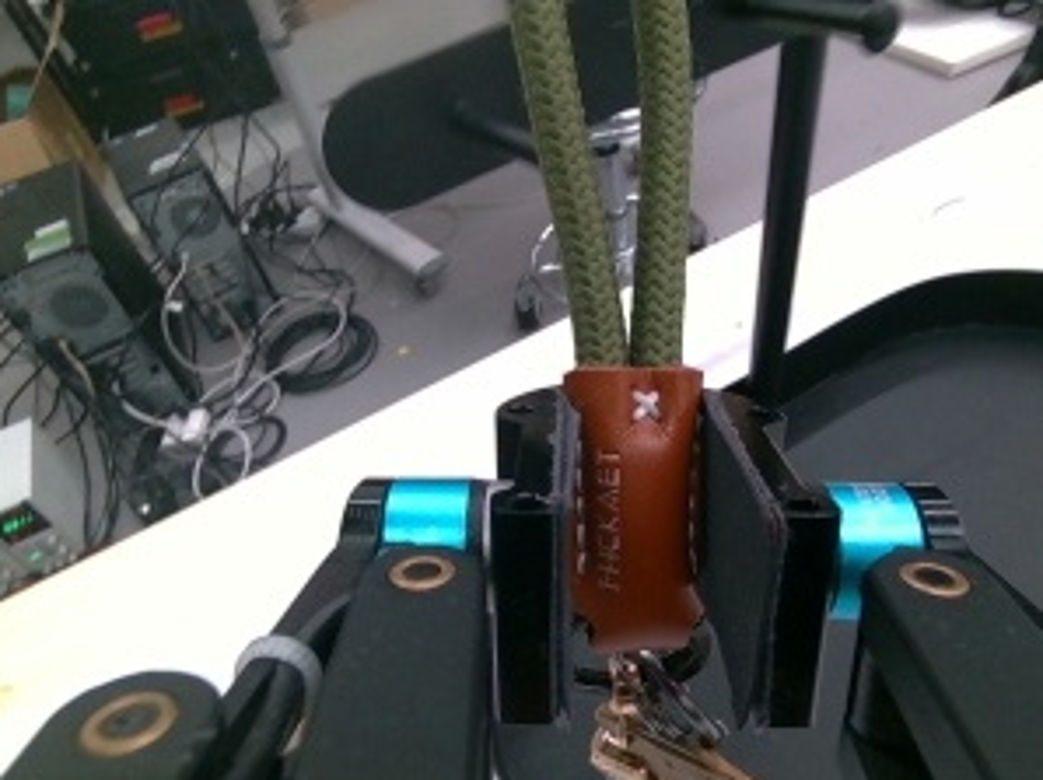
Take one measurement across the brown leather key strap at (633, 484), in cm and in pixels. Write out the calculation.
Real span ≈ 3.4 cm
Opposite edges: (633, 369), (633, 648)
Apparent span = 648 − 369 = 279 px
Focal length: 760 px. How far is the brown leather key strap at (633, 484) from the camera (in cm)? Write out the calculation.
Depth = focal length × real span / apparent span = 760 × 3.4 / 279 = 9.3 cm
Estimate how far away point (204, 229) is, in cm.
145.8
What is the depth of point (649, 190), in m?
0.088
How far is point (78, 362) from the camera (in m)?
1.310
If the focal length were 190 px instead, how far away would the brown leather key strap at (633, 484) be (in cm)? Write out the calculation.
Depth = focal length × real span / apparent span = 190 × 3.4 / 279 = 2.3 cm
